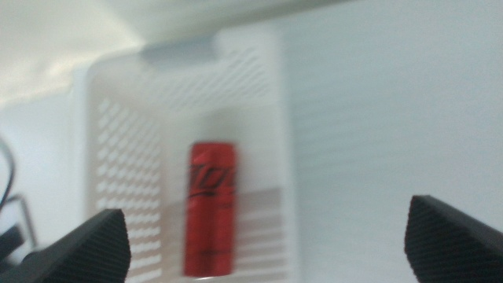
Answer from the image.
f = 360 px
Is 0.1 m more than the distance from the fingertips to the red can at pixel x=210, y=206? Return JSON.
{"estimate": false}
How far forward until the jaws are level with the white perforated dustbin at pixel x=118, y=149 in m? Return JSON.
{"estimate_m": 0.23}
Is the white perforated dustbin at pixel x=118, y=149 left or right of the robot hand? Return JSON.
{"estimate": "left"}
